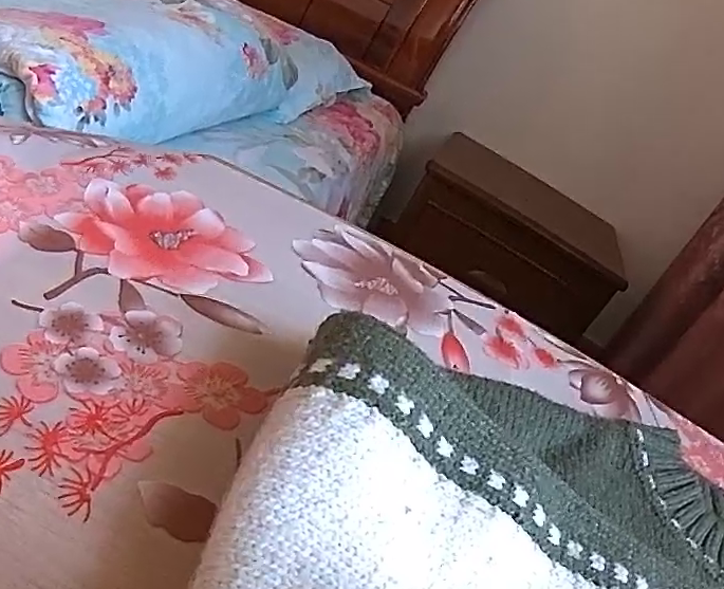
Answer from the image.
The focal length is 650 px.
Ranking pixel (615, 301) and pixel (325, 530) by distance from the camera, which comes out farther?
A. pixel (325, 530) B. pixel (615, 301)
B
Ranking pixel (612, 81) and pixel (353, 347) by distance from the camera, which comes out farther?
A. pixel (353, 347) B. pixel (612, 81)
B
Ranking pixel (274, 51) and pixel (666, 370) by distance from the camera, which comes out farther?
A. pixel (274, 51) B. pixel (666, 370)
B
